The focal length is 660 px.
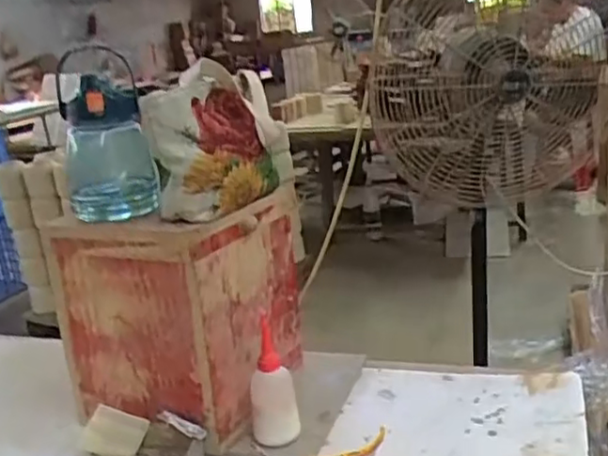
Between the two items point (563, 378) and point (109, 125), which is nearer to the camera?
point (109, 125)

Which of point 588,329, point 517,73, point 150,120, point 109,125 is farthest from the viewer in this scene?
point 588,329

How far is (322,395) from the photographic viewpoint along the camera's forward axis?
106.3 cm

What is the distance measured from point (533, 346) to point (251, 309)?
1633mm

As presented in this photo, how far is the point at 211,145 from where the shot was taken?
798 mm

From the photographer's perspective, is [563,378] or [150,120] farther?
[563,378]

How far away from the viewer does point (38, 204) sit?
2.653 m

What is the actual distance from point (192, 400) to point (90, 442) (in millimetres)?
133

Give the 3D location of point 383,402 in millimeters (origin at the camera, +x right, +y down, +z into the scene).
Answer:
(117, 256, 966)

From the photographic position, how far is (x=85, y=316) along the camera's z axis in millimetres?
895

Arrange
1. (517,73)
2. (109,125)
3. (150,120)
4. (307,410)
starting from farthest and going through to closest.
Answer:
(517,73) > (307,410) > (109,125) > (150,120)

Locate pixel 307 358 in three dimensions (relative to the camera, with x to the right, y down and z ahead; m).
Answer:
(0.006, 0.210, 1.058)

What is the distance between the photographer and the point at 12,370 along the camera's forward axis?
3.739ft

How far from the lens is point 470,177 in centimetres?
148.7

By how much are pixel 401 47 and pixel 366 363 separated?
1.953m

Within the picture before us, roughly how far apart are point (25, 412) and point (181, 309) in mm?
399

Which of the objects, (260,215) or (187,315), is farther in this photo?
(260,215)

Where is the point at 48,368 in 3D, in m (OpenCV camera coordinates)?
(-0.442, 0.242, 1.129)

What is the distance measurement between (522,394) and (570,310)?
145.1 cm

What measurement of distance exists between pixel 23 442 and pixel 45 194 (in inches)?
71.92

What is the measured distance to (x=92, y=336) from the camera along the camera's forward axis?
901mm

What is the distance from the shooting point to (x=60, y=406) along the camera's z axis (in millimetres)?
1015

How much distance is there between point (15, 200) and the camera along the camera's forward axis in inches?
104.95
